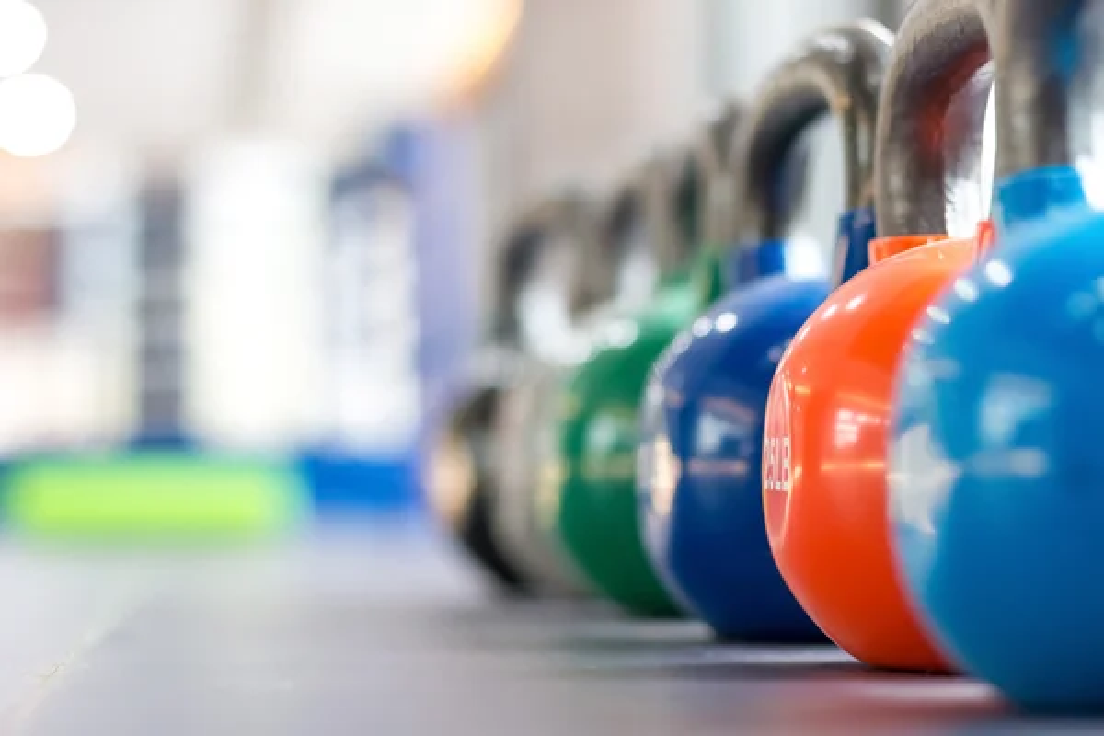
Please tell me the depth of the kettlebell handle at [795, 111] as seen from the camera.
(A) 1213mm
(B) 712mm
A
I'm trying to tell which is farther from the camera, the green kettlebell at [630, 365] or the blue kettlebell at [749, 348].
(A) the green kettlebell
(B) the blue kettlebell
A
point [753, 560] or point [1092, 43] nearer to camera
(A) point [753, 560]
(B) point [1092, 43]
B
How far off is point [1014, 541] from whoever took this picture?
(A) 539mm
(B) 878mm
B
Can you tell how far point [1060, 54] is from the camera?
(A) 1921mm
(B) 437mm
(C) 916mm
C
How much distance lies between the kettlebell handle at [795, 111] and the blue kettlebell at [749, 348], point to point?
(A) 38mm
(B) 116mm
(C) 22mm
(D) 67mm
B
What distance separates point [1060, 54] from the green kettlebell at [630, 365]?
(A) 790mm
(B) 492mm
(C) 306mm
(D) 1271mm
B
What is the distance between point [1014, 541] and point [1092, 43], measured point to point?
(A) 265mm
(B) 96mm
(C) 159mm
C
